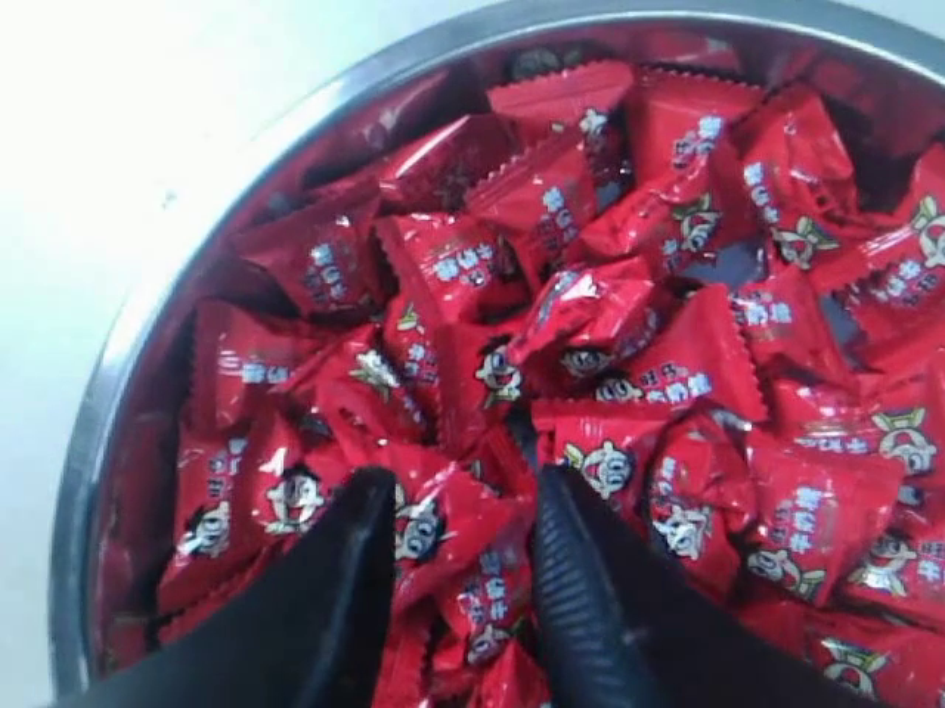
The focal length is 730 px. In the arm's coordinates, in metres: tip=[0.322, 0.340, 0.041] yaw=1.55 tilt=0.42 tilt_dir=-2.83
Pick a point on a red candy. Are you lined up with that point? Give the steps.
Red candy: pixel (536, 199)
Spot straight below the gripper: (482, 488)
Error right in the picture: about 0.009 m
Error up in the picture: about 0.059 m
Picture right, in the arm's axes = (cos(yaw), sin(yaw)) = (cos(1.55), sin(1.55)) = (0.021, 1.000)
Picture up, in the arm's axes = (-sin(yaw), cos(yaw)) = (-1.000, 0.021)
Move = error right * picture right + error up * picture up = 0.009 * (0.021, 1.000) + 0.059 * (-1.000, 0.021) = (-0.059, 0.010) m
New position = tip + move = (0.322, 0.340) + (-0.059, 0.010) = (0.263, 0.350) m
Distance to move = sqrt((-0.059)^2 + 0.010^2) = 0.060 m
Lined up (within 0.02 m)? 0.060 >= 0.02, so no
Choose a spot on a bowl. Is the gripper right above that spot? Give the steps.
Bowl: pixel (877, 70)
Spot straight below the gripper: (482, 488)
Error right in the picture: about 0.075 m
Error up in the picture: about 0.084 m
Picture right, in the arm's axes = (cos(yaw), sin(yaw)) = (cos(1.55), sin(1.55)) = (0.021, 1.000)
Picture up, in the arm's axes = (-sin(yaw), cos(yaw)) = (-1.000, 0.021)
Move = error right * picture right + error up * picture up = 0.075 * (0.021, 1.000) + 0.084 * (-1.000, 0.021) = (-0.082, 0.077) m
New position = tip + move = (0.322, 0.340) + (-0.082, 0.077) = (0.240, 0.417) m
Distance to move = sqrt((-0.082)^2 + 0.077^2) = 0.112 m
Lined up (within 0.02 m)? 0.112 >= 0.02, so no
